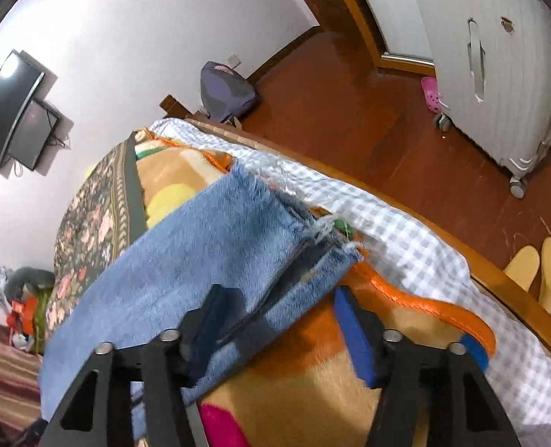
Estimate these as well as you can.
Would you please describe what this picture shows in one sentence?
A pair of folded blue jeans lies on a bed with an orange patterned cover and a checked sheet, with black gripper fingers in the foreground and a reddish-brown floor beyond.
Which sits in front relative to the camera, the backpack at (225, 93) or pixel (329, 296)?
pixel (329, 296)
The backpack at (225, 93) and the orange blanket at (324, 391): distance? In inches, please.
roughly 59.8 inches
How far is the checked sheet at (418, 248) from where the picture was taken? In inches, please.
That's 7.0 inches.
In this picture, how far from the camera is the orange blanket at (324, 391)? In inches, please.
The depth is 3.4 inches.
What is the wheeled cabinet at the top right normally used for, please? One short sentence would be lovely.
It is normally used for storing things.
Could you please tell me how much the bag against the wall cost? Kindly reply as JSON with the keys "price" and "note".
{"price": null, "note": "The price can't be told from the photo."}
